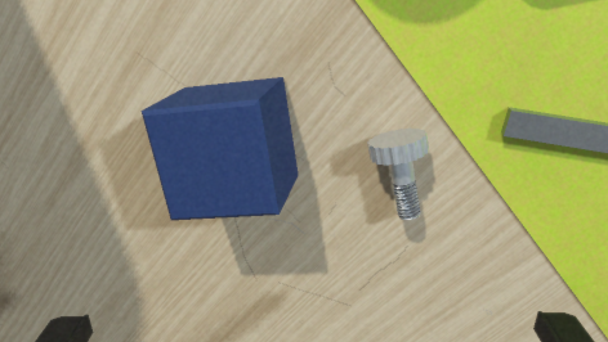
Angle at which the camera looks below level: 67 deg
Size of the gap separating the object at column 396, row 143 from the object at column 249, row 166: 27 mm
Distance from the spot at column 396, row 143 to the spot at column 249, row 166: 47 mm
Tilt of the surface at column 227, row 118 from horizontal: 0 deg
